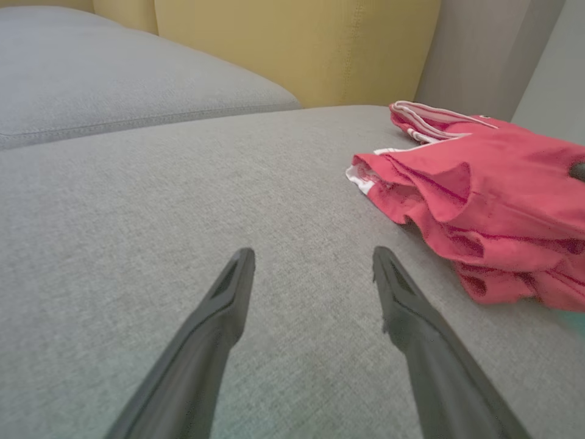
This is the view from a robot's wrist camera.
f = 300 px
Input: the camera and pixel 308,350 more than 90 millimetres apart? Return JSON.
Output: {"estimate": true}
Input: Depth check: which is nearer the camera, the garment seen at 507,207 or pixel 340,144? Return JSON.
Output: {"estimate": "garment seen at 507,207"}
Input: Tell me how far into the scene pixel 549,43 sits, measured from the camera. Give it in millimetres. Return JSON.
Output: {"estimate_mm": 751}
